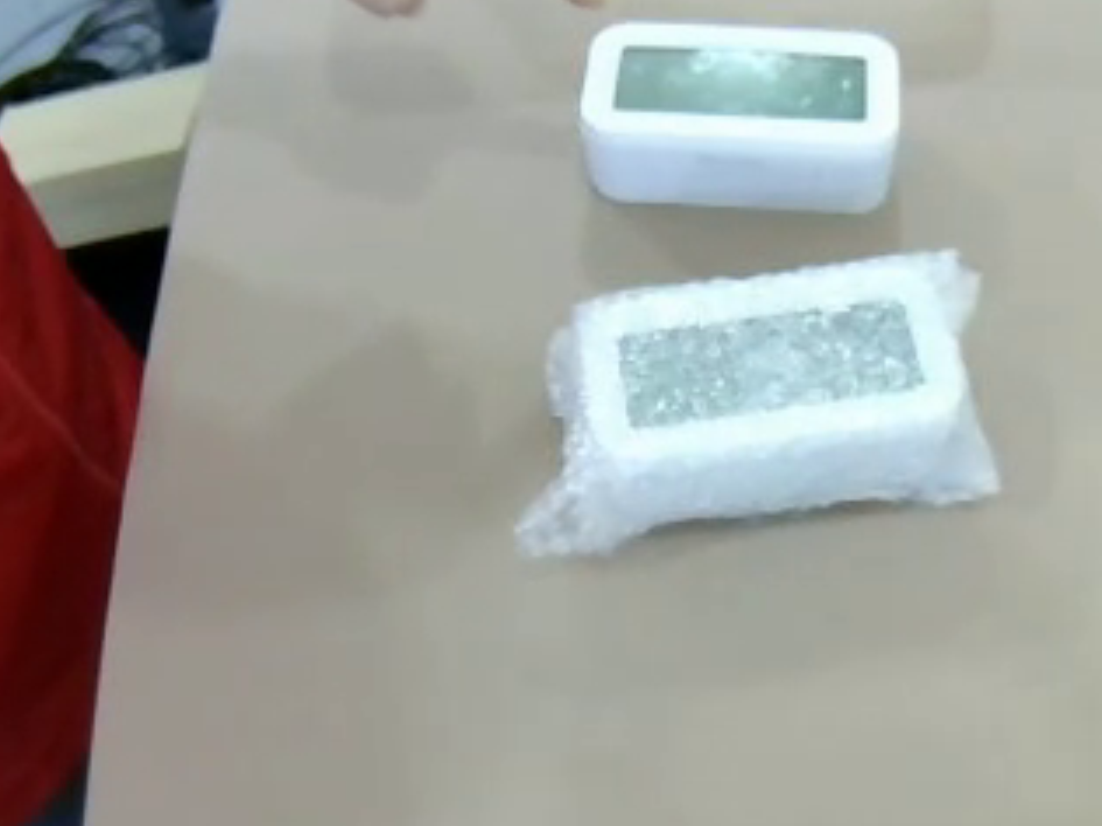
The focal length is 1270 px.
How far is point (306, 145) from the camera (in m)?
0.589
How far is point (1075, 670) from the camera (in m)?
0.453
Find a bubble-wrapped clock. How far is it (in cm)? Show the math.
Location: (778, 390)
Edges: (564, 428), (967, 375)
Apparent size = √((967 - 564)² + (428 - 375)²) = 406 px
Physical size ≈ 14.8 cm
Depth = focal length × physical size / apparent size = 1270 × 14.8 / 406 = 46.3 cm
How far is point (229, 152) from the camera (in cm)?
59.4
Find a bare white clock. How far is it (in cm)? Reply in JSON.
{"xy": [743, 113], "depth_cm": 51.0}
